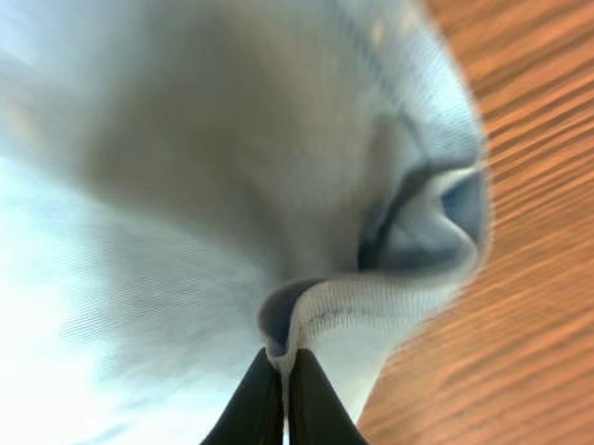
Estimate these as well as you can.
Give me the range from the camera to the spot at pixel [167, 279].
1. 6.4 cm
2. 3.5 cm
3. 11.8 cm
3. 11.8 cm
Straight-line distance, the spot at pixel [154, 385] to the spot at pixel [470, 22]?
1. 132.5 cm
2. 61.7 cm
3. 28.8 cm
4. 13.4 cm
4. 13.4 cm
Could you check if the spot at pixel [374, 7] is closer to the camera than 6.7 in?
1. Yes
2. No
1. Yes
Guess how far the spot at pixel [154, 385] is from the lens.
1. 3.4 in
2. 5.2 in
2. 5.2 in
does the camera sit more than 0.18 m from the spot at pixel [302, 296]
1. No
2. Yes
1. No
